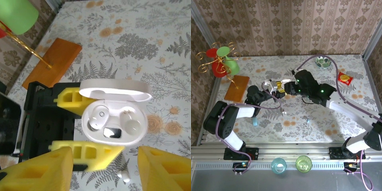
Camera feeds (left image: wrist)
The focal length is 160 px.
**Are you pointing at the charging case at (x=114, y=135) closely enough that the miss is under 42 mm? (Y/N)**
Y

**How far must the end effector move forward until its tips are level with the charging case at (x=114, y=135)? Use mm. Roughly is fine.**
About 39 mm.

